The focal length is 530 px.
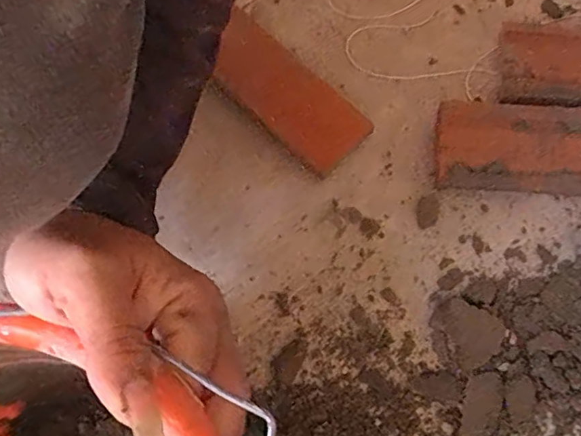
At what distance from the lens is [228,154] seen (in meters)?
0.422

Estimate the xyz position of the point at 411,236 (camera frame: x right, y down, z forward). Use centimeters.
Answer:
(9.4, 1.4, 40.2)

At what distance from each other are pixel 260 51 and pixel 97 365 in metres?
0.316

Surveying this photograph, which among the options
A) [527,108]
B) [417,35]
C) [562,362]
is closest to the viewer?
[562,362]

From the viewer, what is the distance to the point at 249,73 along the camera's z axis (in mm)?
433

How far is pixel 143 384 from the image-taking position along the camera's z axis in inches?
7.49

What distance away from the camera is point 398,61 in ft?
1.505

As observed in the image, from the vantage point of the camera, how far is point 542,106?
15.60 inches

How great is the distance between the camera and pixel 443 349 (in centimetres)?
37.2

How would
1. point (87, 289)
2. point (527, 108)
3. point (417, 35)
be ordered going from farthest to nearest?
point (417, 35)
point (527, 108)
point (87, 289)

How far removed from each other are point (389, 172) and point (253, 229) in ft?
0.382

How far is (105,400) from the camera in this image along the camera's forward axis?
18.6 cm

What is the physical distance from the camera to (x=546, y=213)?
0.399 m

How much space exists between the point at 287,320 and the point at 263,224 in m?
0.076

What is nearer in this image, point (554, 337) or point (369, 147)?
point (554, 337)

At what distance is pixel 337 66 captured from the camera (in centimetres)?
45.8

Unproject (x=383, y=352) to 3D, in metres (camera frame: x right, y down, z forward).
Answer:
(0.068, 0.098, 0.377)

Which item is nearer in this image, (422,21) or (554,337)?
(554,337)

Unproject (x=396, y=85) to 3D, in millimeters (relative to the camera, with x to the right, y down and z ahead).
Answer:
(91, -114, 450)

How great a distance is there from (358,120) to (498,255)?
15.4 cm

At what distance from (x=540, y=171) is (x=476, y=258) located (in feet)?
0.271

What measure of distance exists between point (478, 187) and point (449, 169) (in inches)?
1.03

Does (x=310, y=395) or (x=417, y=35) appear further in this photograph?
(x=417, y=35)
